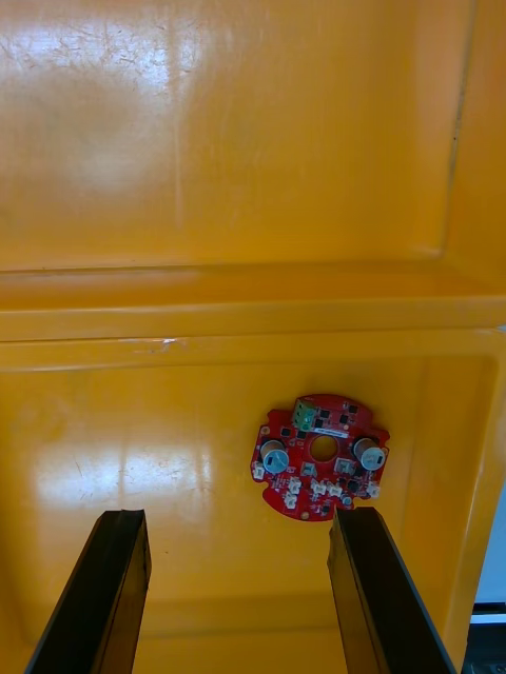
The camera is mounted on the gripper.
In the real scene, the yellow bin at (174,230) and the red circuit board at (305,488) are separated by 188 mm, point to point.
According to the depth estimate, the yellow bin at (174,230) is 234 mm from the camera.
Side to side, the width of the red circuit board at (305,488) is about 89 mm.
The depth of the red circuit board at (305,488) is 278 mm.
